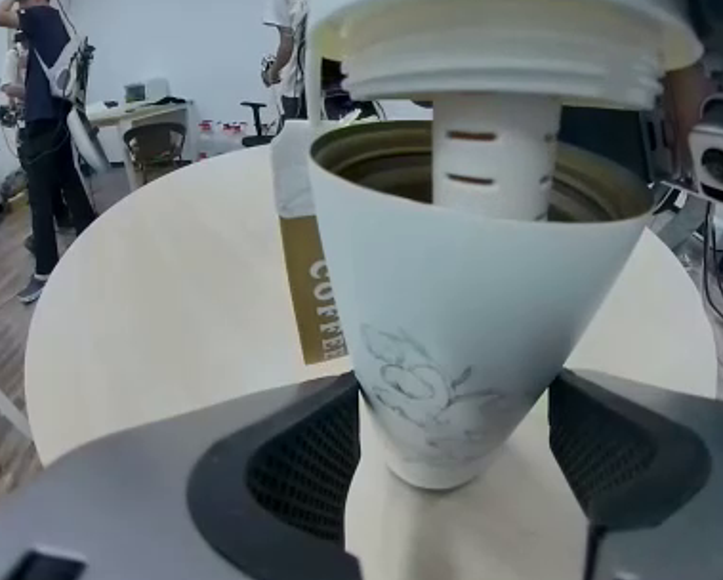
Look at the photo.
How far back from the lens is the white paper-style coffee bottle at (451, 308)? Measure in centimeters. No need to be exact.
4 cm

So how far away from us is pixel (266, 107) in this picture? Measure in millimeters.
2447 mm

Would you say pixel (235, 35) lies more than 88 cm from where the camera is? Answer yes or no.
Yes

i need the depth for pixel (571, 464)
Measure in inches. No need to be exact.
3 in

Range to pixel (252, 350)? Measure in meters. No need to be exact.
0.24 m

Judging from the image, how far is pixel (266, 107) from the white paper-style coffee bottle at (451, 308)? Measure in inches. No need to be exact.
121 in

